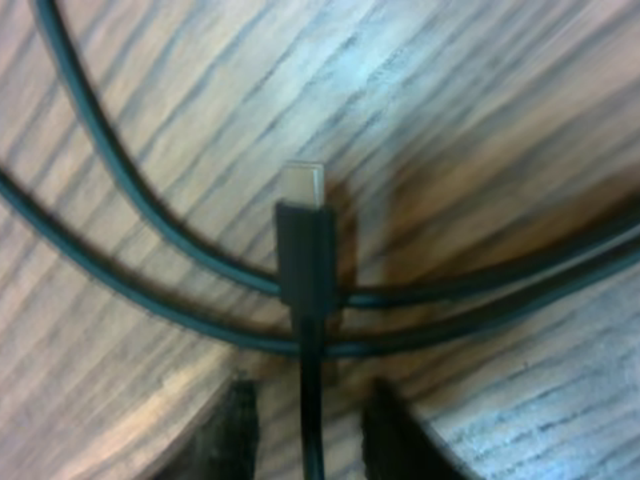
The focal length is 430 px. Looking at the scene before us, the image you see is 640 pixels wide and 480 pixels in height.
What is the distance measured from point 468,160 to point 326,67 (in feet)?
0.121

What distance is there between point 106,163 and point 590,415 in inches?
5.09

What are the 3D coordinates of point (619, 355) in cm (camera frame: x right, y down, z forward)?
(6.6, 2.6, 9.5)

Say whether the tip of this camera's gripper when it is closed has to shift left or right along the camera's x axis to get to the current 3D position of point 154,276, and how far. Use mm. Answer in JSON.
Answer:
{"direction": "left", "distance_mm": 43}

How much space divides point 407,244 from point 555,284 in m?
0.031

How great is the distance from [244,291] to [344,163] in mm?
40

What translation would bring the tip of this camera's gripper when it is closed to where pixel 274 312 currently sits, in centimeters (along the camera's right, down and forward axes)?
(-1.1, -1.6, 1.2)

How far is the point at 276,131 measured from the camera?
10.0 centimetres

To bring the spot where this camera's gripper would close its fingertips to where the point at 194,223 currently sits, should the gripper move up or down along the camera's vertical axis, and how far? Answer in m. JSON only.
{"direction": "up", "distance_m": 0.039}

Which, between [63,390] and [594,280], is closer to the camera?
[594,280]

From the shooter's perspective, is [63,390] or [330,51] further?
[63,390]

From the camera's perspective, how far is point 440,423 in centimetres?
10.4

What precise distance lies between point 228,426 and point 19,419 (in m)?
0.100

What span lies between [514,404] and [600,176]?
0.180 ft

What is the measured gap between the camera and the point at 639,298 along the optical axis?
9.2 cm

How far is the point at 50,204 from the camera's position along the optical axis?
11.4 cm

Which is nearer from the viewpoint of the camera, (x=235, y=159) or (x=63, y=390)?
(x=235, y=159)

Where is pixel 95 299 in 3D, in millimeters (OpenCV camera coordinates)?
(-61, 16, 117)

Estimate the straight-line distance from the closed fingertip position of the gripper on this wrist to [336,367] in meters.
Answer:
0.012

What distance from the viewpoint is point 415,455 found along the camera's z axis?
0.202ft

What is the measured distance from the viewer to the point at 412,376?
10.3 centimetres

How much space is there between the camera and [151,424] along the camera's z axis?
121mm

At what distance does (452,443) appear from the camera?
0.342 ft

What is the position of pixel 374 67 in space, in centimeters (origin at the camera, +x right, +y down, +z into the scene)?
(1.2, -3.7, 9.2)

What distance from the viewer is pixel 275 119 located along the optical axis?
99mm
